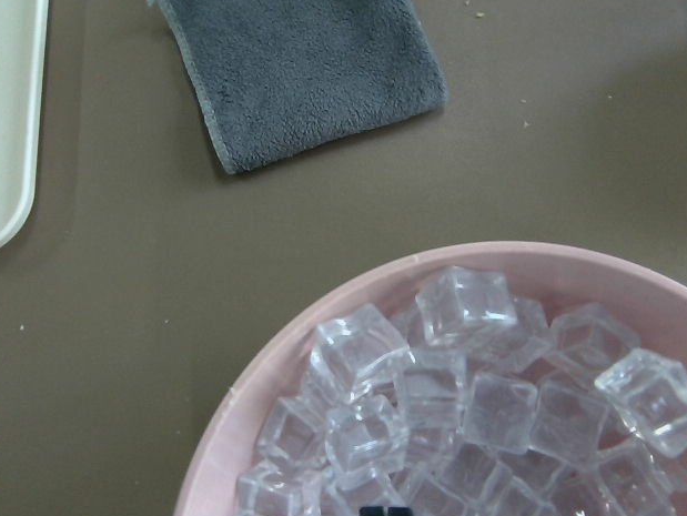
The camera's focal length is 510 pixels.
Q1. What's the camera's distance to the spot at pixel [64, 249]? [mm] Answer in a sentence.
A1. I'd estimate 269 mm.

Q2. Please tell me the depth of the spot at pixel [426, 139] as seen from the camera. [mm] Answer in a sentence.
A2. That's 272 mm.

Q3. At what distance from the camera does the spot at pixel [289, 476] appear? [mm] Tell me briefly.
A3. About 182 mm from the camera.

